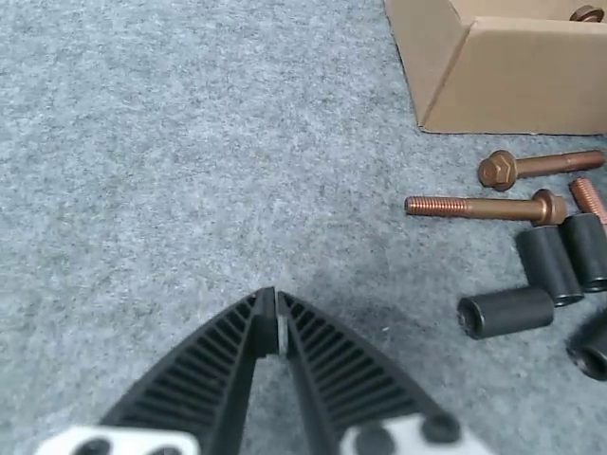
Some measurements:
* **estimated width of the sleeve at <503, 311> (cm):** 2
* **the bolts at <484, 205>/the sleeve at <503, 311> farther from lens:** bolts
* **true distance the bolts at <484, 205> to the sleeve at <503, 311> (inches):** 2
